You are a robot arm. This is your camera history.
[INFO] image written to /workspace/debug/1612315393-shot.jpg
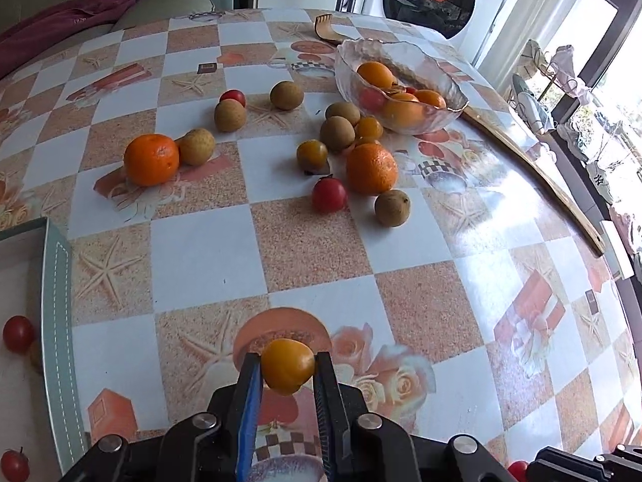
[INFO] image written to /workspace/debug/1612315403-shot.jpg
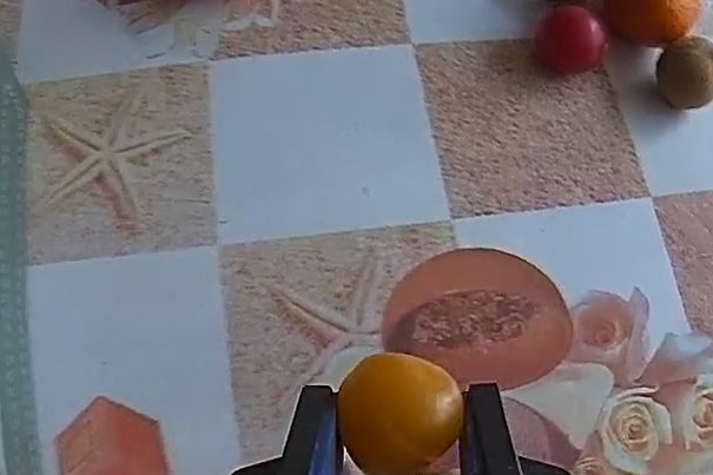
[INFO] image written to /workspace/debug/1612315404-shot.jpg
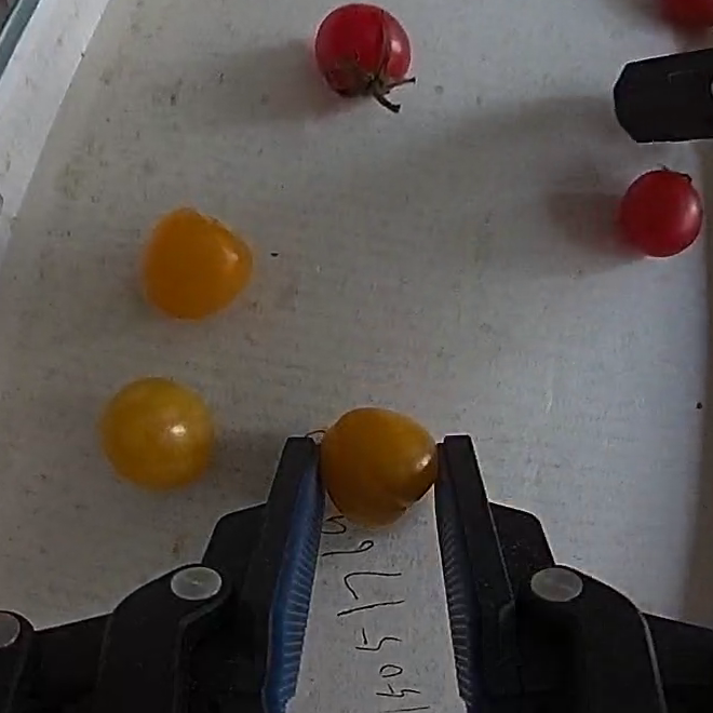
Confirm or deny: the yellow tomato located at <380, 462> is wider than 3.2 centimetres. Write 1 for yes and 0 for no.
0
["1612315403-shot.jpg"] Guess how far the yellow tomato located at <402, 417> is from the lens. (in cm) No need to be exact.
~11 centimetres
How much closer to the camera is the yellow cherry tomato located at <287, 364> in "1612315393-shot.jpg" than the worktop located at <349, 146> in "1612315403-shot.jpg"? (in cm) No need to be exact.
11 centimetres
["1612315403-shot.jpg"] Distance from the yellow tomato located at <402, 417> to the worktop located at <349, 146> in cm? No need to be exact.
~12 centimetres
